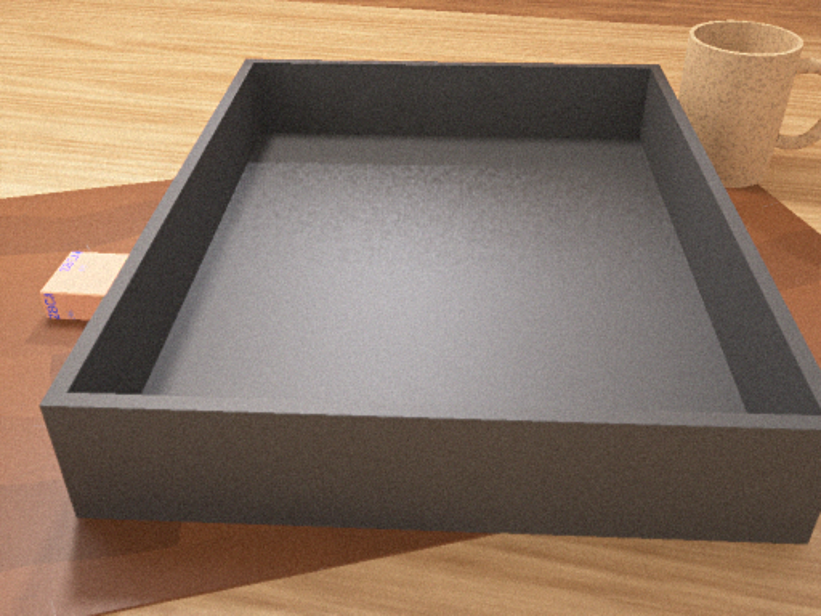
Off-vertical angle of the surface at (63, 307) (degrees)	0 deg
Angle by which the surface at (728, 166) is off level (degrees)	88 deg
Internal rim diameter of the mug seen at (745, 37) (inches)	3 in
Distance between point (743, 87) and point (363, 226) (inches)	11 in
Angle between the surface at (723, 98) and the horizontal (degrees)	89 deg
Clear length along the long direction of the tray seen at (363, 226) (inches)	15 in
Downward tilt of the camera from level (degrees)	35 deg
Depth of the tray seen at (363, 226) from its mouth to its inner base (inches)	2 in
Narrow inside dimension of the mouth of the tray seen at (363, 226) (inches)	12 in
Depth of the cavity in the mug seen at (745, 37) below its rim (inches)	4 in
